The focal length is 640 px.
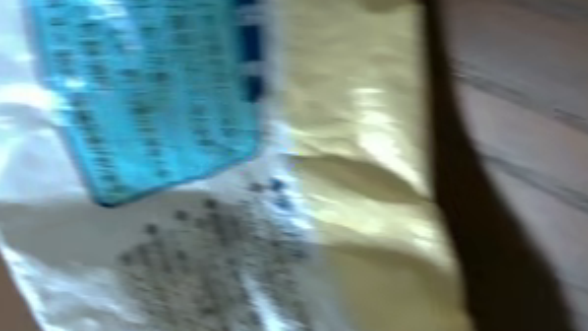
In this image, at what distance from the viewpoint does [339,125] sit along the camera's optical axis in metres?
0.113

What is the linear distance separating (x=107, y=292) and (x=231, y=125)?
42 mm

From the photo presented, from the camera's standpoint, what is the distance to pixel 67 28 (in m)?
0.108

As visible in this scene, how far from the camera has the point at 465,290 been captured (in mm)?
148

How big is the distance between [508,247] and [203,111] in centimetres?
7.3

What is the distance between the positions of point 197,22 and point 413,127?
0.042 meters

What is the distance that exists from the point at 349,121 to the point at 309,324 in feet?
0.125

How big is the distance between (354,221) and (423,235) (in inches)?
0.53

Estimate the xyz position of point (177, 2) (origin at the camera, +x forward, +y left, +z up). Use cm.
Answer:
(10.5, 1.9, 2.7)

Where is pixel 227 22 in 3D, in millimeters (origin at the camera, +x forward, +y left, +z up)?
(107, 11, 24)

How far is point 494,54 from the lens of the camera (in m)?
0.121

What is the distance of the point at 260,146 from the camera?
11.4 centimetres

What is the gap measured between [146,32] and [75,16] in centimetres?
1.2

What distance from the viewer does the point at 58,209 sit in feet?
0.398

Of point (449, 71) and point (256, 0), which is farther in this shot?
point (449, 71)

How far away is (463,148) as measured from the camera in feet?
0.436

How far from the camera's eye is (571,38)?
11.4 cm

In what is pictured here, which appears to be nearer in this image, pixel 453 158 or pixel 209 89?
pixel 209 89

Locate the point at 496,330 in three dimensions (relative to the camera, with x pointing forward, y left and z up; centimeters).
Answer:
(14.9, -4.8, -3.9)

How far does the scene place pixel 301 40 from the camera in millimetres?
108
